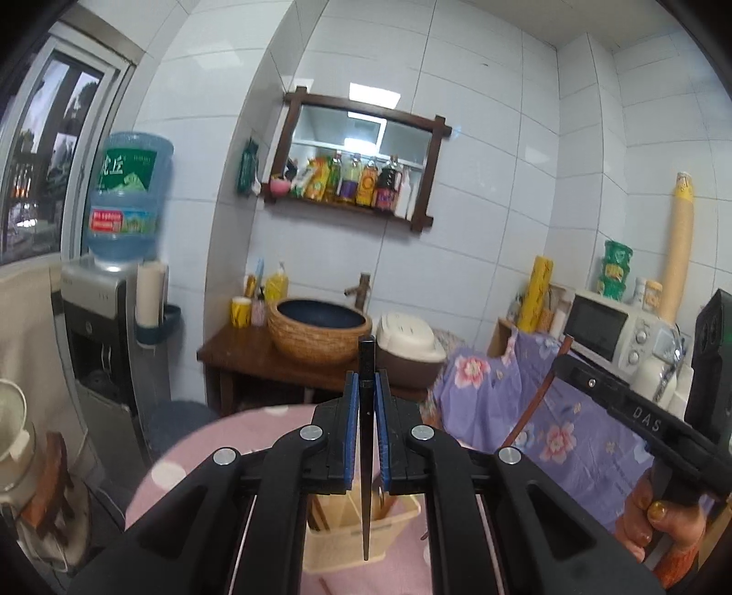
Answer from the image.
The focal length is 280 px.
From the viewpoint, the rice cooker located at column 406, row 345 is farther than the cream utensil holder located at column 357, row 539 by approximately 58.4 cm.
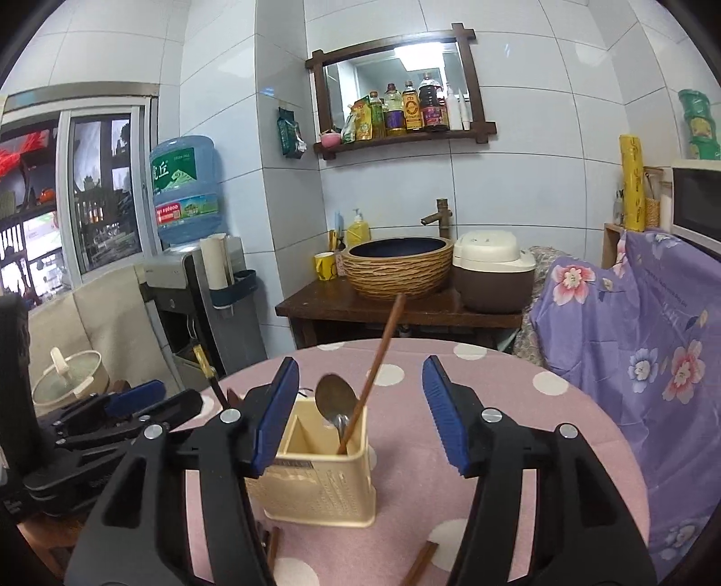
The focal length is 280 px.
From the viewpoint, the point at column 213, row 162 is farther than the metal spoon located at column 334, row 399 by approximately 64.3 cm.
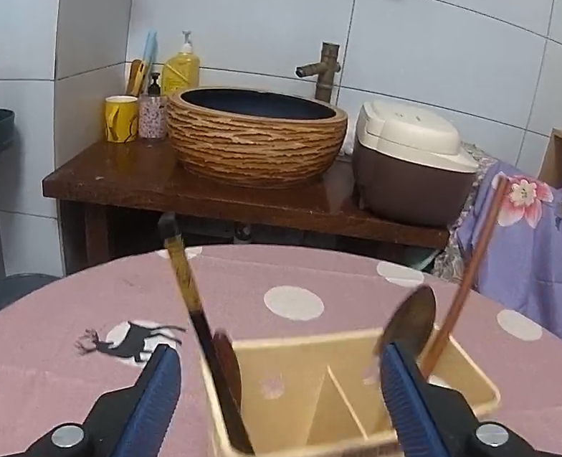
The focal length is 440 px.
From the viewpoint, the woven basin located at column 255, row 139 is farther than the metal spoon located at column 409, row 320 by approximately 53.7 cm.
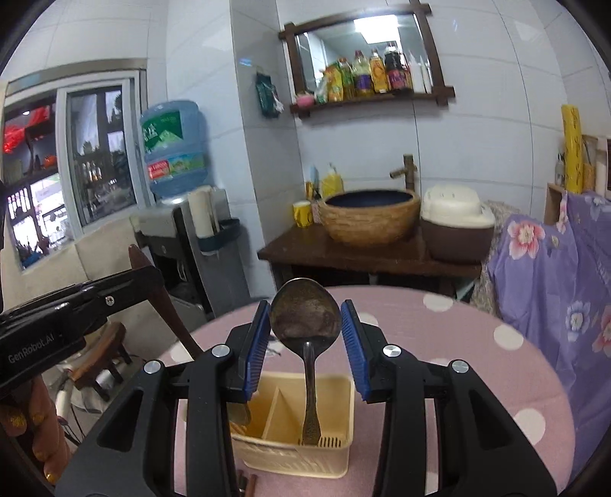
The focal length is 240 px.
From the viewpoint, the point at column 197, row 274 is farther than the cream plastic utensil caddy located at column 290, row 447 by approximately 72.1 cm.
